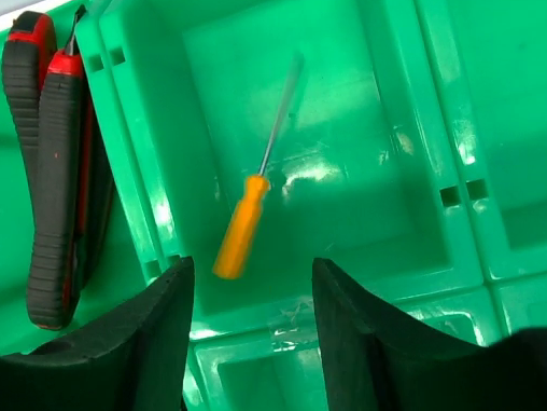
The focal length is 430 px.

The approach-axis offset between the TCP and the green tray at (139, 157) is 5 cm.
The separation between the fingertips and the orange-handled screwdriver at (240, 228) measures 7 cm.
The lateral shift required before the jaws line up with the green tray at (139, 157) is 5 cm to the left.
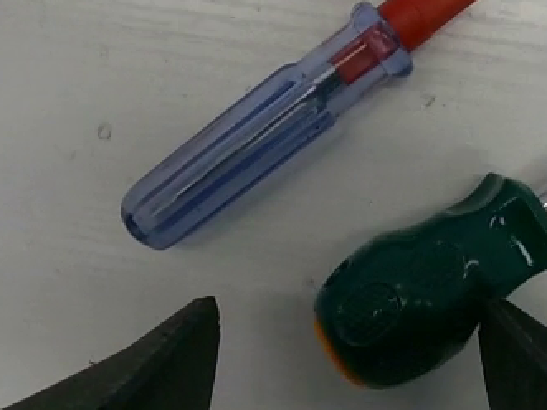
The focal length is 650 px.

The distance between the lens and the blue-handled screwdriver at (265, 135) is 15 cm.
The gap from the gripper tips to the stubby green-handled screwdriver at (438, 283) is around 2 cm.
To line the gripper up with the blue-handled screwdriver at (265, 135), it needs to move 2 cm to the left.
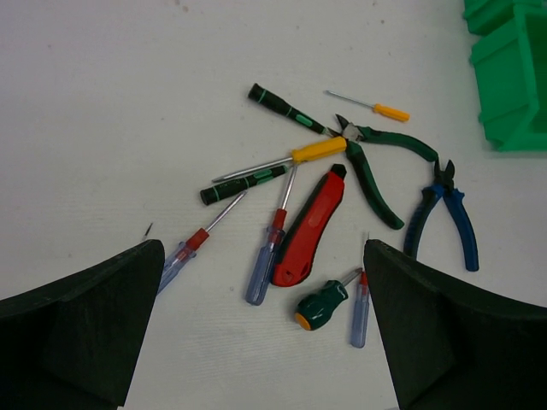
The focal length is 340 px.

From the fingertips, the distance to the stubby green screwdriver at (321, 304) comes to 21 cm.
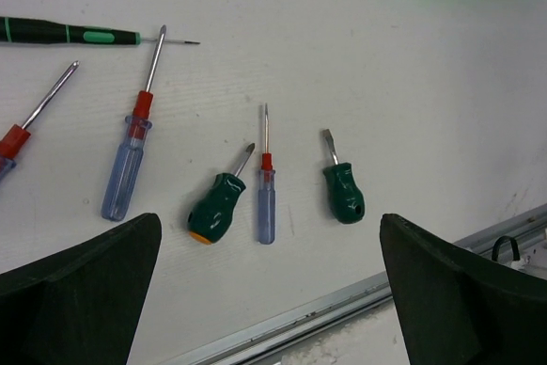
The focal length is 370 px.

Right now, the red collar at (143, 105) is 18 cm from the gripper tips.
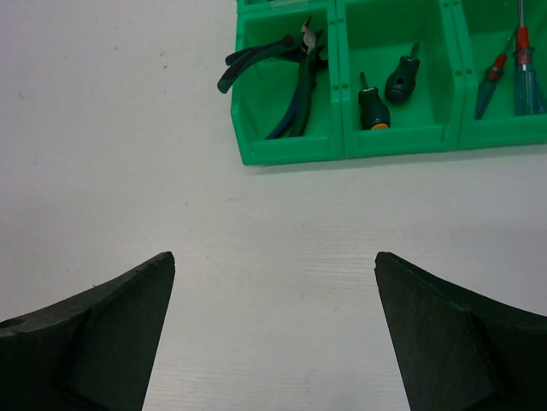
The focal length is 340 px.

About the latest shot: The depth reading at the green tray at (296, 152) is 39 cm.
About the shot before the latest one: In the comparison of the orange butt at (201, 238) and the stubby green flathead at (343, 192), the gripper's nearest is the orange butt.
